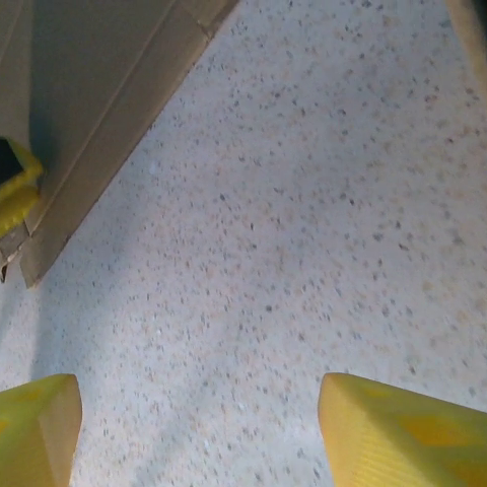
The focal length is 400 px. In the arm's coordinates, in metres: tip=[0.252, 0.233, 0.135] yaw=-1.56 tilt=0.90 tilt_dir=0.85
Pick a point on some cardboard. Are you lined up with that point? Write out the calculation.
Cardboard: pixel (73, 78)
Going straight down, the gripper lands at: (382, 339)
Offset right in the image ≈ -0.264 m
Offset up in the image ≈ 0.221 m
Image right, in the arm's axes = (cos(yaw), sin(yaw)) = (cos(-1.56), sin(-1.56)) = (0.011, -1.000)
Image up, in the arm's axes = (-sin(yaw), cos(yaw)) = (1.000, 0.011)
Move = offset right × image right + offset up × image up = -0.264 × (0.011, -1.000) + 0.221 × (1.000, 0.011) = (0.218, 0.266) m
Goal = tip + move = (0.252, 0.233) + (0.218, 0.266) = (0.470, 0.499) m
Length of the move = √(0.218² + 0.266²) = 0.344 m
Lined up (within 0.02 m)? 0.344 ≥ 0.02, so no
